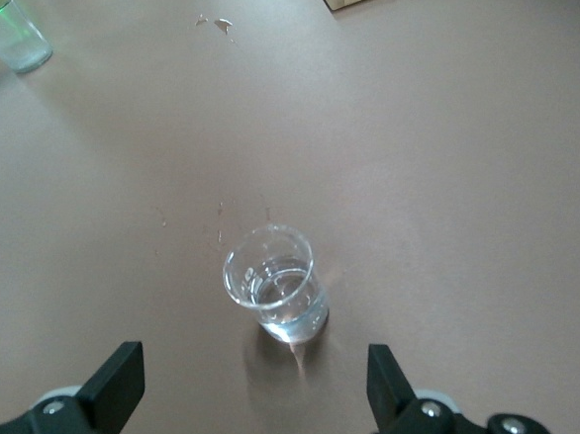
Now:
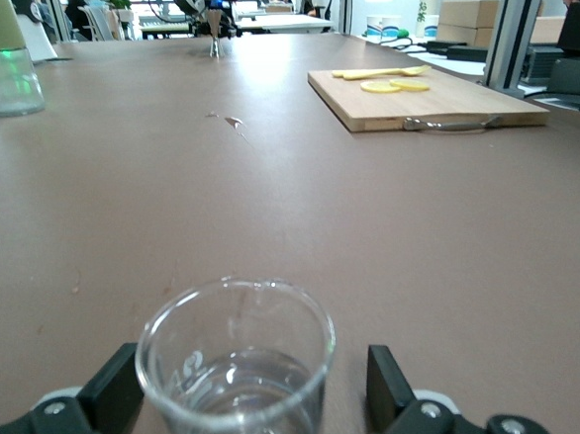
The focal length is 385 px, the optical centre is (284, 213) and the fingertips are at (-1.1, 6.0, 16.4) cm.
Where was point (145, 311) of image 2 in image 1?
[211, 229]
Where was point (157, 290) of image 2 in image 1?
[214, 212]
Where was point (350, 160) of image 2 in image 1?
[336, 49]
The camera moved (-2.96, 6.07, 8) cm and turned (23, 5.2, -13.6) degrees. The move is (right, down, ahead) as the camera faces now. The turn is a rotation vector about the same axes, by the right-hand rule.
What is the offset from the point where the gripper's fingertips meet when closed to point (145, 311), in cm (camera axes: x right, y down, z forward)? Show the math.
Same point in image 1: (211, 229)
Lens distortion: small
Corrected for the turn = (211, 229) rotated by (-23, -5.2, 13.6) degrees = (143, 371)
Shift in y = 371 - 311 = 60 px
Pixels from centre = 371 - 213 = 158 px
Depth = (focal length * move down - pixels from centre * move ahead) / shift = (385 * 6.07 - 158 * 8) / 60 = (2336.95 - 1264) / 60 = 1072.95 / 60 = 17.9 cm
Right of the camera ~ -6.6 cm
Down from the camera ~ 4.7 cm
Offset = (right, down, depth) - fingertips = (-6.6, 4.7, 17.9) - (-1.1, 6.0, 16.4) = (-5.5, -1.3, 1.5) cm
Between the fingers? no
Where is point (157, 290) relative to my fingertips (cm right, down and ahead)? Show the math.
Same point in image 1: (214, 212)
Lens distortion: small
Corrected for the turn = (214, 212) rotated by (-23, -5.2, 13.6) degrees = (153, 352)
Shift in y = 352 - 290 = 62 px
Pixels from centre = 352 - 213 = 139 px
Depth = (focal length * move down - pixels from centre * move ahead) / shift = (385 * 6.07 - 139 * 8) / 62 = (2336.95 - 1112) / 62 = 1224.95 / 62 = 19.8 cm
Right of the camera = (x - centre x) * depth / focal length = (157 - 284) * 19.8 / 385 = -6.5 cm
Down from the camera = (y - centre y) * depth / focal length = (290 - 213) * 19.8 / 385 = 4.0 cm
Offset = (right, down, depth) - fingertips = (-6.5, 4.0, 19.8) - (-1.1, 6.0, 16.4) = (-5.4, -2.0, 3.4) cm
Between the fingers? no
